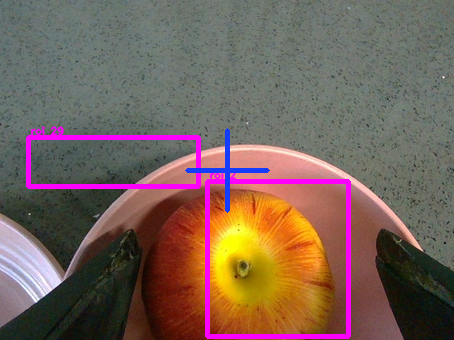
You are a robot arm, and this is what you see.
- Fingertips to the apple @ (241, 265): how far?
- 1.6 centimetres
